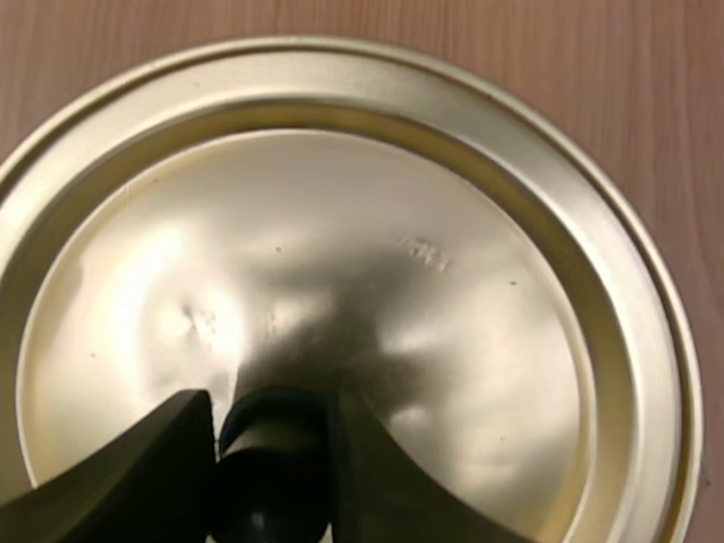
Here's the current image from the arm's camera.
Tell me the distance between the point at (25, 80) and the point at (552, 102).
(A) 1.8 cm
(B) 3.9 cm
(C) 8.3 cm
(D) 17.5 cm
D

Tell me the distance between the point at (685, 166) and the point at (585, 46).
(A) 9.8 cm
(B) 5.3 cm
B

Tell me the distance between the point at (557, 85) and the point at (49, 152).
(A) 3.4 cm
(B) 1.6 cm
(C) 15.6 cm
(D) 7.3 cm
C

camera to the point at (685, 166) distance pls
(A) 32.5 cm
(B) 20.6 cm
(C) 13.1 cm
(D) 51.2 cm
B

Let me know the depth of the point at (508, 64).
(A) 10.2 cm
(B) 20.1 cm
B

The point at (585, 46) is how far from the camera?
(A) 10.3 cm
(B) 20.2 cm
B

